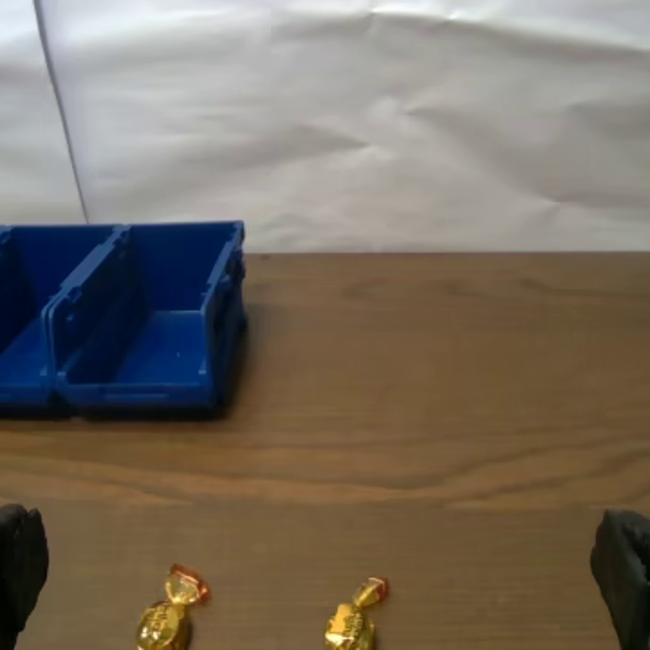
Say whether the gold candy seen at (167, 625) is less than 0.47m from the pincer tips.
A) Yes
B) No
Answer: A
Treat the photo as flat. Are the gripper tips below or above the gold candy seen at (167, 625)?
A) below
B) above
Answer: B
